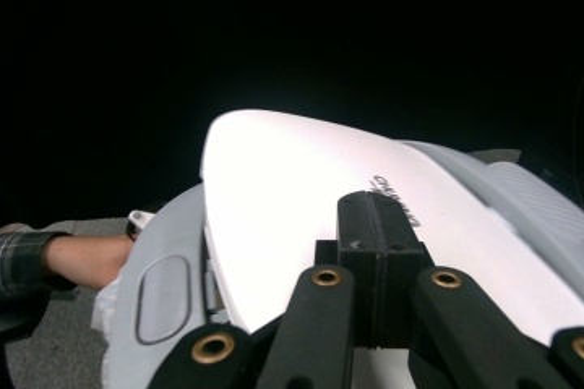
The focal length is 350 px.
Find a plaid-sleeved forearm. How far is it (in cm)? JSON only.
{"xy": [17, 279], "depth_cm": 35.0}
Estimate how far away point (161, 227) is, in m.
0.175
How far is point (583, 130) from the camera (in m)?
1.372
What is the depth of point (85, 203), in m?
1.107
